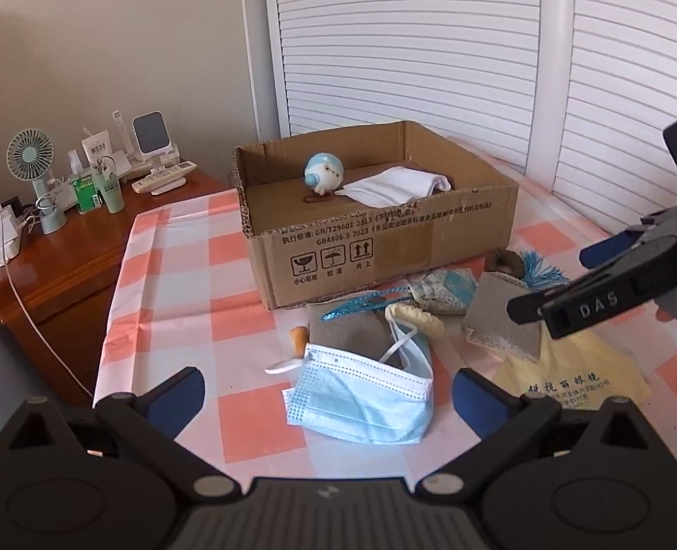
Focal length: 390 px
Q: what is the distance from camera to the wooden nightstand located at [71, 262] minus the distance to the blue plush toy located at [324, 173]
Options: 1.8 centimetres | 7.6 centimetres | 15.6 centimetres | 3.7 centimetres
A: 7.6 centimetres
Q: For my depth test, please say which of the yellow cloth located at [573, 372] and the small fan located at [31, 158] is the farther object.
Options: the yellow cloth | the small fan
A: the small fan
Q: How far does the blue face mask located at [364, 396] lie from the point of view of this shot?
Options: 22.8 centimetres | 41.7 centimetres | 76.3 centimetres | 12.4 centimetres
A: 22.8 centimetres
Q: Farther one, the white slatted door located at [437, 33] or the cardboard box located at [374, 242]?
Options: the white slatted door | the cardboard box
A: the white slatted door
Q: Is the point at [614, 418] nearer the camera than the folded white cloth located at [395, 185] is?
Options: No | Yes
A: Yes
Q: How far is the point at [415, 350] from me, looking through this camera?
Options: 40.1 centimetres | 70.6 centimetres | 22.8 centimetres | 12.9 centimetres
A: 22.8 centimetres
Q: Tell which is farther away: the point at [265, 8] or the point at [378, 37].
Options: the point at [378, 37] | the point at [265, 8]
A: the point at [265, 8]
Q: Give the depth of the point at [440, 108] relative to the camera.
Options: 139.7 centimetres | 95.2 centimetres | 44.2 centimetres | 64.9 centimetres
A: 64.9 centimetres
